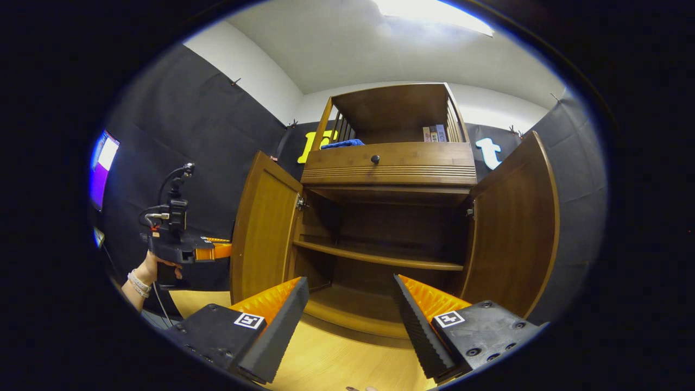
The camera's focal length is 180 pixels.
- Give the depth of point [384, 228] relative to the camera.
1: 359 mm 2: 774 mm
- 2
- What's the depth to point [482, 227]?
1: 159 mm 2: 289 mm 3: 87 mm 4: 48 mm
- 2
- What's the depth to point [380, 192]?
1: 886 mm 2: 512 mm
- 2
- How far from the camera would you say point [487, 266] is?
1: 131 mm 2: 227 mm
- 2
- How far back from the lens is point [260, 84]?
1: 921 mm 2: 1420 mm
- 2
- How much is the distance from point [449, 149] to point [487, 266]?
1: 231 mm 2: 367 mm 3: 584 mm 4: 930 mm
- 2
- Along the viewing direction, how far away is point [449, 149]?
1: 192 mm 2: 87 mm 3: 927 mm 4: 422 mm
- 4
